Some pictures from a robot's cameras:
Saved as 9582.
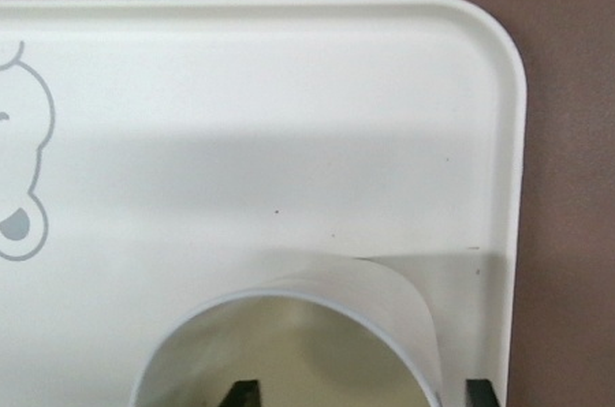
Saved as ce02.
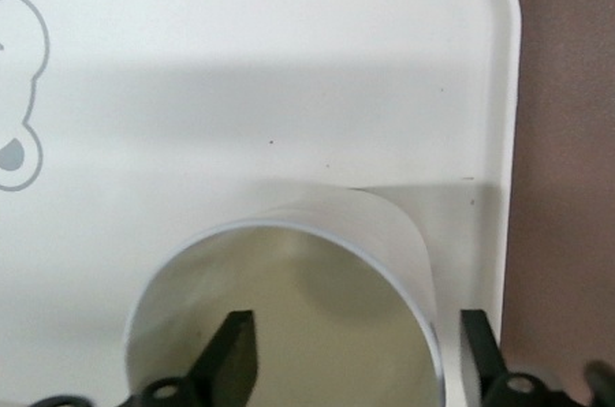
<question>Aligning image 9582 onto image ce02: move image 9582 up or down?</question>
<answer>up</answer>
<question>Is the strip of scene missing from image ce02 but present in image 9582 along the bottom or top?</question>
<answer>top</answer>
